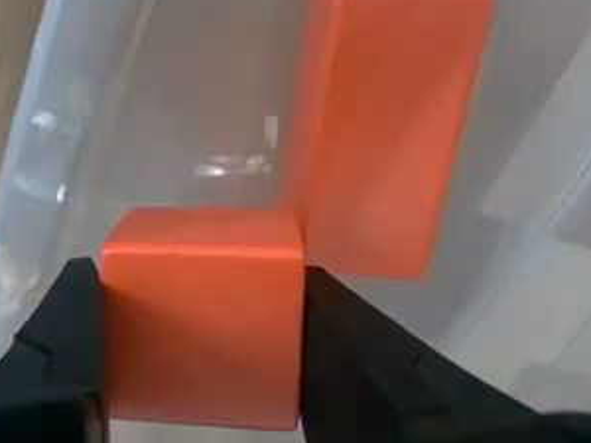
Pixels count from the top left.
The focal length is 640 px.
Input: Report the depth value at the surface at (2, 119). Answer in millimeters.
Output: 153 mm
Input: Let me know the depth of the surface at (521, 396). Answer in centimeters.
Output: 22.2 cm
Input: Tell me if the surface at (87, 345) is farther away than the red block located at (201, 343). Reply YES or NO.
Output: NO
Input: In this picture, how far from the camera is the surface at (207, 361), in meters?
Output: 0.098 m
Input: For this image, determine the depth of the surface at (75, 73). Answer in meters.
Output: 0.150 m
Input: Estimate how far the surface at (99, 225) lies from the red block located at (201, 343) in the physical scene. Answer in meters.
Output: 0.086 m
